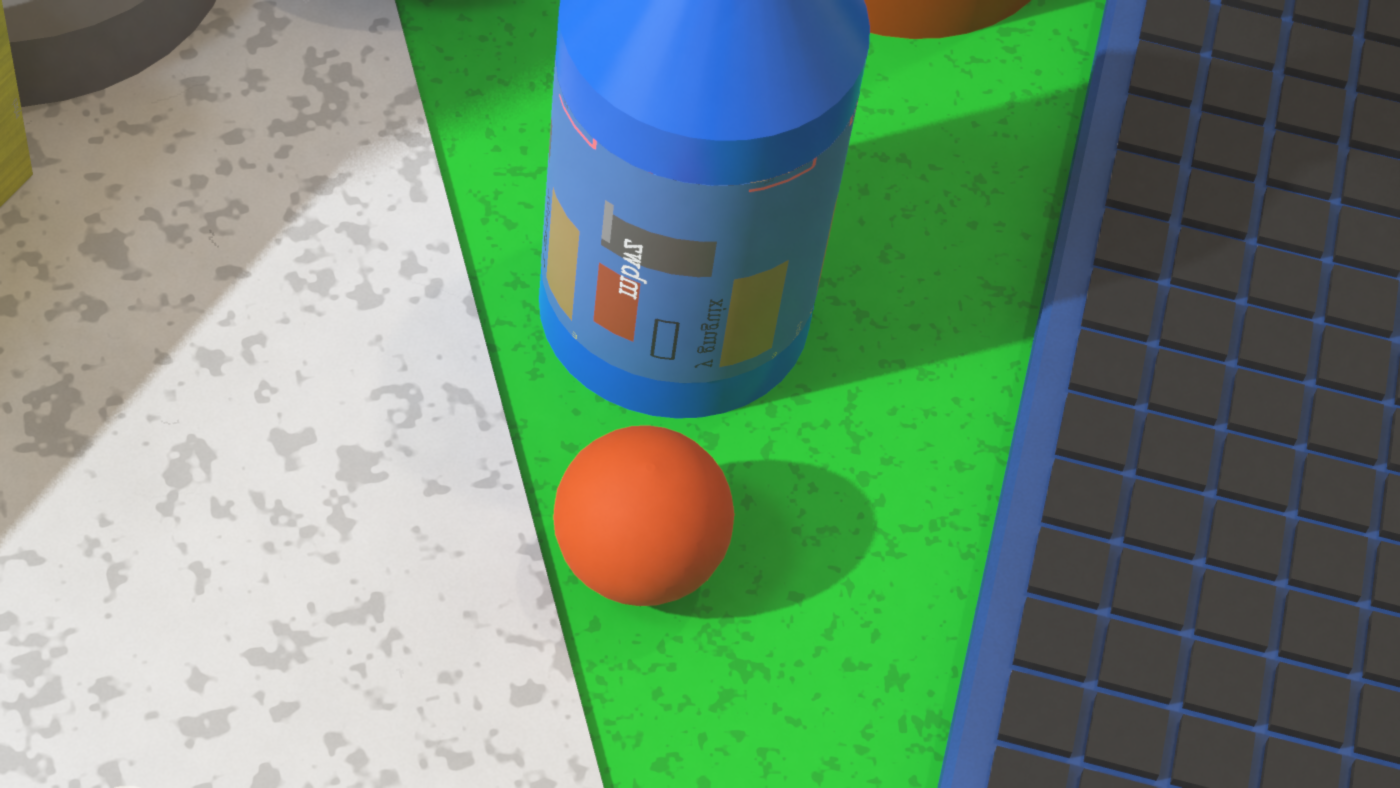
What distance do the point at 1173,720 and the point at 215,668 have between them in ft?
0.683

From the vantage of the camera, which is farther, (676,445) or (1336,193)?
(1336,193)

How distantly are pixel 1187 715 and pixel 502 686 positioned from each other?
5.86 inches

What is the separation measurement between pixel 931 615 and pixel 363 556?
12.9 centimetres

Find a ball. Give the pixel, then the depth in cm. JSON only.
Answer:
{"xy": [643, 515], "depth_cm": 58.3}

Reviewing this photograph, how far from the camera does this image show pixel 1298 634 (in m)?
0.605

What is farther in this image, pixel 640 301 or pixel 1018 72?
pixel 1018 72

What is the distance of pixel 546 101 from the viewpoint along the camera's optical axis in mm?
693

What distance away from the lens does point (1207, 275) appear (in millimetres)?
659

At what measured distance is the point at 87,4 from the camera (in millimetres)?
663

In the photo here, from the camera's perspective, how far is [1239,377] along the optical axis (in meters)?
0.643

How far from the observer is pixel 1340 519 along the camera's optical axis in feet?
2.044

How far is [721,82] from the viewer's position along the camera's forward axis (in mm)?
553

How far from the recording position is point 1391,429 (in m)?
0.641

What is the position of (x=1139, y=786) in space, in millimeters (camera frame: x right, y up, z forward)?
(93, -83, 580)

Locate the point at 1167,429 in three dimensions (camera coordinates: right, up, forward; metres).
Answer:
(0.108, -0.008, 0.632)

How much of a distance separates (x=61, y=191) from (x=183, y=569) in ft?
0.365

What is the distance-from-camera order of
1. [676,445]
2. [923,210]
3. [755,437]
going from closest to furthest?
[676,445] → [755,437] → [923,210]
